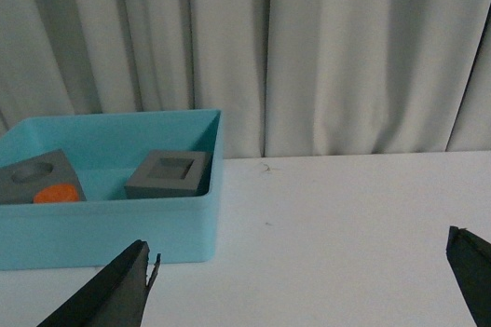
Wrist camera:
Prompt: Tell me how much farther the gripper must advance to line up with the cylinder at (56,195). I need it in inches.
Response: roughly 11.2 inches

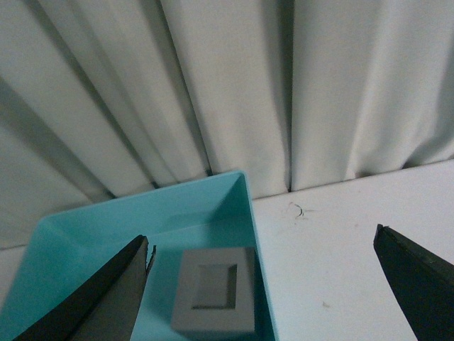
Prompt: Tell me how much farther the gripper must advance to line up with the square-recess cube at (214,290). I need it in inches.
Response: roughly 5.0 inches

